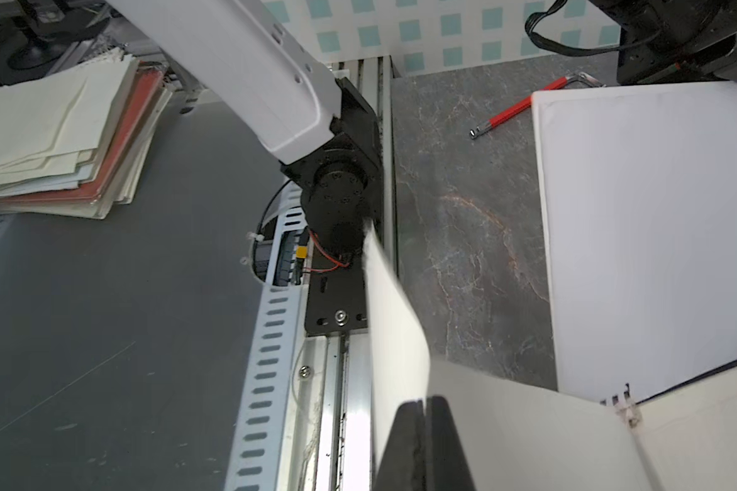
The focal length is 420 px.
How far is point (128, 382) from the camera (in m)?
0.371
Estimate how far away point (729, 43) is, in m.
0.266
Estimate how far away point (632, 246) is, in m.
0.281
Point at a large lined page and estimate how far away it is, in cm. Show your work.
Pixel: (682, 260)
Opposite edges: (674, 84), (700, 374)
Size in the image = √((700 − 674)² + (374 − 84)²) = 291 px
True size ≈ 19.0 cm
Distance from the camera = focal length × true size ÷ size in the image = 420 × 19.0 ÷ 291 = 27.4 cm
